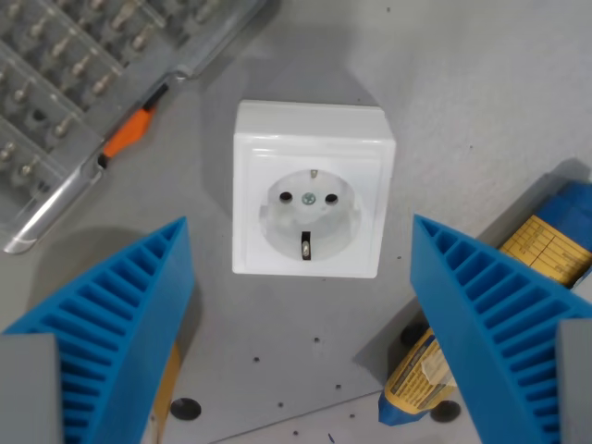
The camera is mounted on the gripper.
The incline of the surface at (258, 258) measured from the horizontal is 4 deg.
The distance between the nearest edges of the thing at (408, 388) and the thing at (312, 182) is 6.6 cm.
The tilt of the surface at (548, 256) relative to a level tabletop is 48 deg.
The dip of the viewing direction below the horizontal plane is 63 deg.
